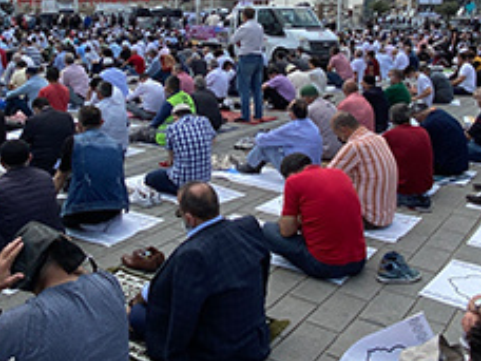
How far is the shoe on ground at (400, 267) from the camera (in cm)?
528.1
